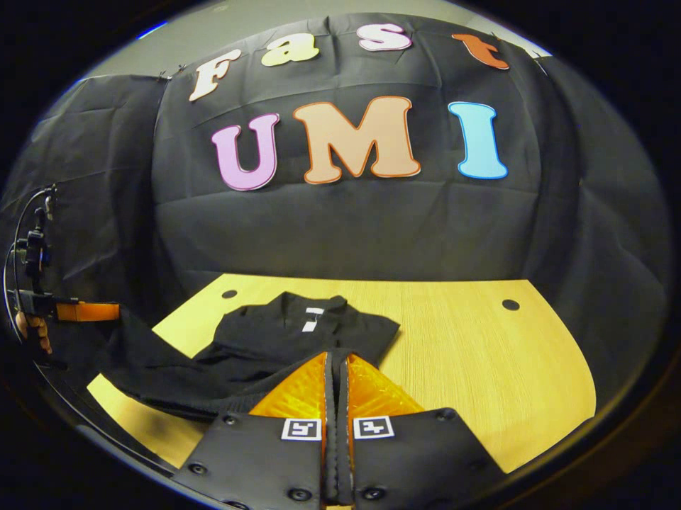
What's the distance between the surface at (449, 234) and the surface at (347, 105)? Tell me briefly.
The surface at (449, 234) and the surface at (347, 105) are 0.542 metres apart.

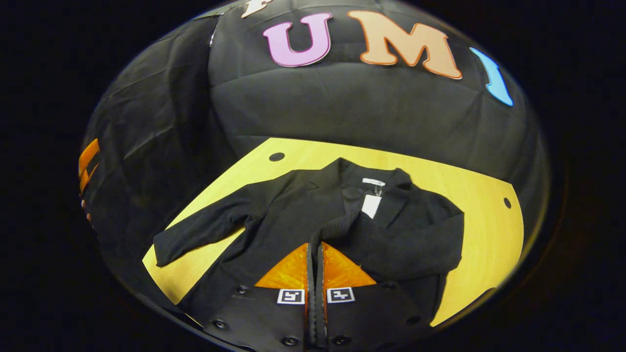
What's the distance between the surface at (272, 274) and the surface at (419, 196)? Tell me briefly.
The surface at (272, 274) and the surface at (419, 196) are 0.332 metres apart.

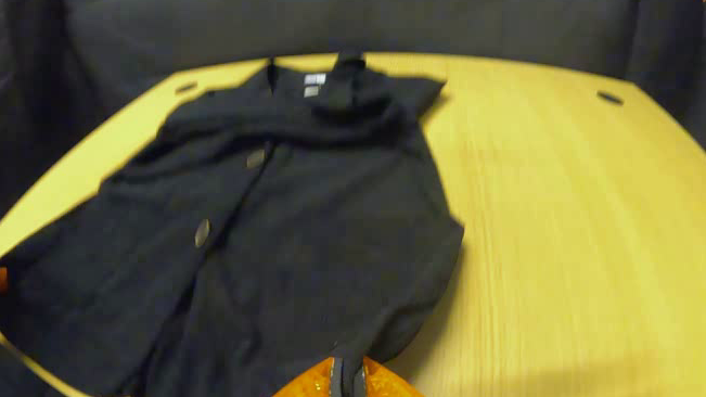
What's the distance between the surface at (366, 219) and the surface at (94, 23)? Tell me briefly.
The surface at (366, 219) and the surface at (94, 23) are 1.150 metres apart.

